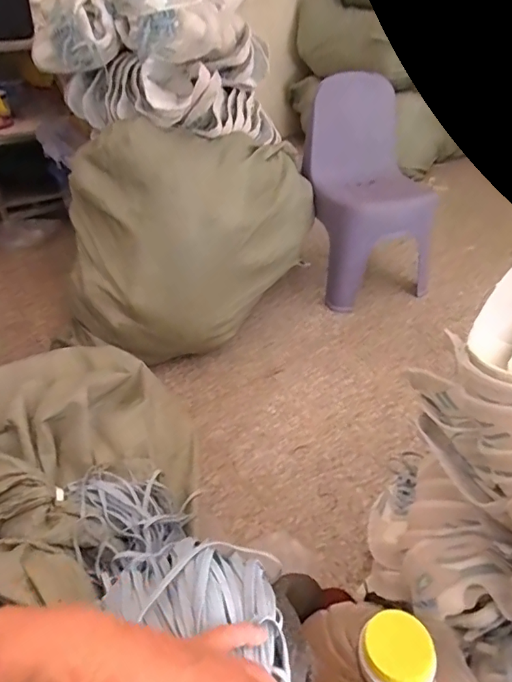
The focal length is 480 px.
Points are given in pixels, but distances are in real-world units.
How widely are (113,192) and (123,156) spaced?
7.9 cm

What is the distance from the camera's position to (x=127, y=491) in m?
0.691

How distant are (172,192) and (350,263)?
0.599 metres

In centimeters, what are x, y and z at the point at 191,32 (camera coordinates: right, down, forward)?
(-13.5, -64.9, 101.1)

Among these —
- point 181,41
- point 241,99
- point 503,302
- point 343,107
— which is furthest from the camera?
point 343,107

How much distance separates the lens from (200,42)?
1.033 metres

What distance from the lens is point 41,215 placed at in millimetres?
1591

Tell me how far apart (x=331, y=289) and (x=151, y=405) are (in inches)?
30.39

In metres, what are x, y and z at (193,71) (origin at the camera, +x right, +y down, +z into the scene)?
(-0.136, -0.590, 1.056)

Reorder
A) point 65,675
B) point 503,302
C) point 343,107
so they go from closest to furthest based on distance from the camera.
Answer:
point 65,675
point 503,302
point 343,107

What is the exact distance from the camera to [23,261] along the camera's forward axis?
159.5cm

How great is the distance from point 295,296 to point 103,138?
68.1 cm

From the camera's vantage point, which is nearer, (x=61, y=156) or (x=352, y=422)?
(x=352, y=422)

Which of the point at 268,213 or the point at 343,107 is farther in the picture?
the point at 343,107

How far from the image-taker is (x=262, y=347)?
126.4 centimetres

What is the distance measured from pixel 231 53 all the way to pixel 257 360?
69.6cm

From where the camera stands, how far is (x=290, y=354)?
1253 mm

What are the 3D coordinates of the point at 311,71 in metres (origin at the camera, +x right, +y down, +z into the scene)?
(0.245, -1.197, 2.142)

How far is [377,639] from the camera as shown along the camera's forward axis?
1.339ft

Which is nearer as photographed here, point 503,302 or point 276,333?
point 503,302

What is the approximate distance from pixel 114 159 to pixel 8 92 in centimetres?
59.0

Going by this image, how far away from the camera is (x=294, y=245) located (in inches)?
49.96

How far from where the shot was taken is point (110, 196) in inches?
39.64
